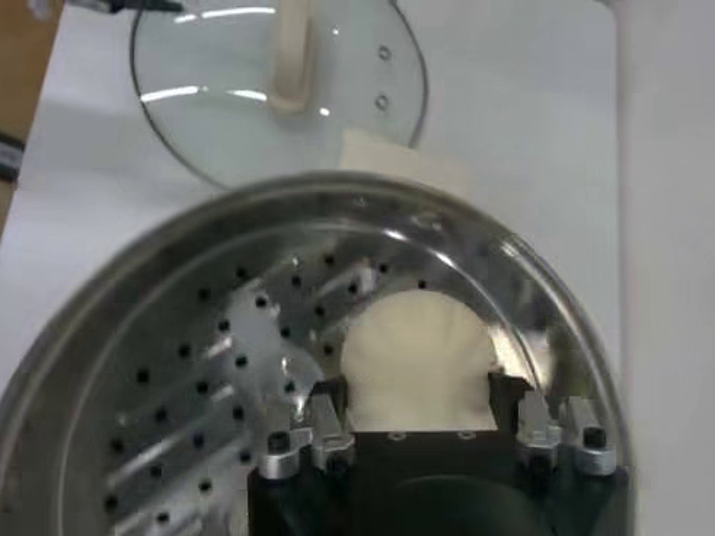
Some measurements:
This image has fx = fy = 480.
Input: How far from the camera would you say the spot at (262, 155) is?
a) 108.2 cm b) 71.1 cm c) 46.7 cm d) 30.7 cm
Output: c)
Input: Compare the spot at (236, 303) with the spot at (527, 415): which one is closer to the camera?
a) the spot at (236, 303) b) the spot at (527, 415)
Output: b)
Input: Along the viewing direction, how far away is the spot at (165, 175)?
a) 84.6 cm b) 23.8 cm c) 44.9 cm
Output: c)
Input: Is the spot at (96, 181) less than 20 cm out from the lens?
a) Yes b) No
Output: b)
Input: what depth is the spot at (233, 137) at
a) 46.6 cm b) 25.4 cm c) 85.5 cm
Output: a)
